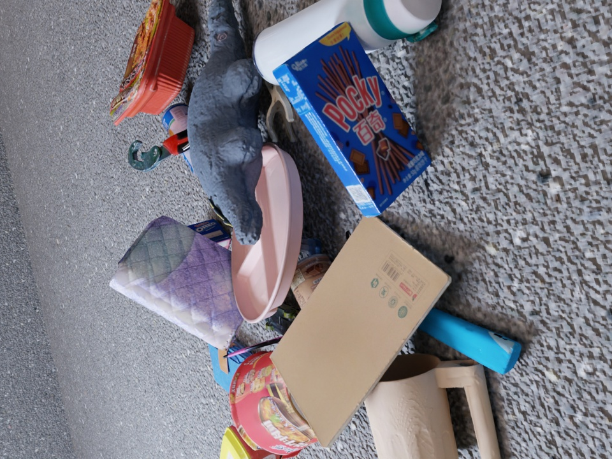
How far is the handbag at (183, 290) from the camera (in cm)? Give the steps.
Opposite edges: (125, 253), (242, 322)
Real size ≈ 19.8 cm
Apparent size = √((242 - 125)² + (322 - 253)²) = 136 px
Focal length ≈ 580 px
Depth = focal length · real size / apparent size = 580 · 19.8 / 136 = 84.4 cm
